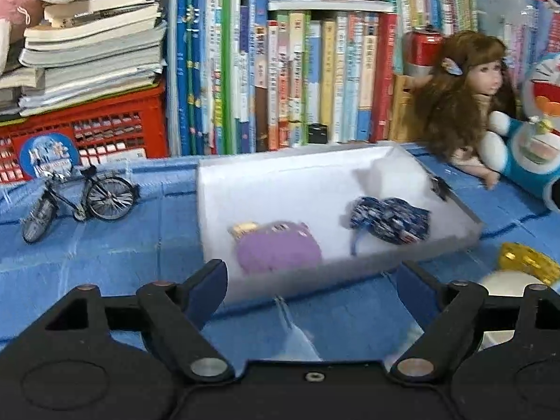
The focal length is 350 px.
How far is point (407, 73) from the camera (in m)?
0.579
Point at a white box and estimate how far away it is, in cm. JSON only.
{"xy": [454, 247], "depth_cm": 36.0}
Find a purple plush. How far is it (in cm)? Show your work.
Location: (277, 249)
Opposite edges: (234, 250), (316, 240)
Apparent size = √((316 - 234)² + (250 - 240)²) = 83 px
Physical size ≈ 7.7 cm
Depth = focal length · physical size / apparent size = 350 · 7.7 / 83 = 32.5 cm
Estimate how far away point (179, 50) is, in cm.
42.0
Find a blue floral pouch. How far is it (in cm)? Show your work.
Location: (390, 220)
Opposite edges: (349, 226), (428, 222)
Apparent size = √((428 - 349)² + (226 - 222)²) = 79 px
Physical size ≈ 8.8 cm
Depth = focal length · physical size / apparent size = 350 · 8.8 / 79 = 39.0 cm
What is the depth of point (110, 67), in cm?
37.1
